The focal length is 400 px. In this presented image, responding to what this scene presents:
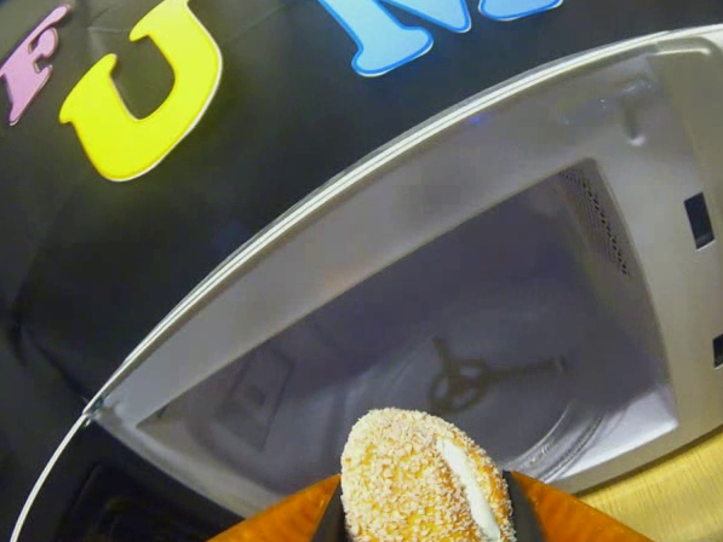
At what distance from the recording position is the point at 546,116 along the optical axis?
94mm

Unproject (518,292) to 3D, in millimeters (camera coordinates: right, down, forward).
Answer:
(143, 20, 334)

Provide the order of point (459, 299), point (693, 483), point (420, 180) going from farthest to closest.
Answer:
point (459, 299)
point (693, 483)
point (420, 180)

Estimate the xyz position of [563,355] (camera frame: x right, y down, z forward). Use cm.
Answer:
(14.6, 6.7, 24.8)

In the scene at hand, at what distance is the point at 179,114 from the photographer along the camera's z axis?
0.47 m

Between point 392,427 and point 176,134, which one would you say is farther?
point 176,134

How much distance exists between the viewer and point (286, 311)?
0.14 metres

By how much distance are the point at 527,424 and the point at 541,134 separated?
0.20m

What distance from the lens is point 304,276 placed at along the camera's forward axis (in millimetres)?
132

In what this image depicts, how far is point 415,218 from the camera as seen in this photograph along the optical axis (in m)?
0.12

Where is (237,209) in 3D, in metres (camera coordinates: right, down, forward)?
(-0.171, -0.098, 0.512)

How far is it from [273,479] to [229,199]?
409 millimetres

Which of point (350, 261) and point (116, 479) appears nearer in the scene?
point (350, 261)

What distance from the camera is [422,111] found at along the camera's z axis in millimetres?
437

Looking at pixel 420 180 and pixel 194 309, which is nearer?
pixel 420 180

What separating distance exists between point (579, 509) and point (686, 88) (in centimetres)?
15.4

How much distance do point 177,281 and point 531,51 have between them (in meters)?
0.61

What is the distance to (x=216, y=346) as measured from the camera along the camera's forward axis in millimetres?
152

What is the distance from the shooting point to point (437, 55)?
1.342 ft

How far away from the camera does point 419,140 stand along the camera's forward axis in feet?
0.35

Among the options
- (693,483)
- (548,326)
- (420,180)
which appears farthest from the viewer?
(548,326)

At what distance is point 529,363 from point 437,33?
44.8 cm

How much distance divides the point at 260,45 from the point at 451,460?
1.842ft
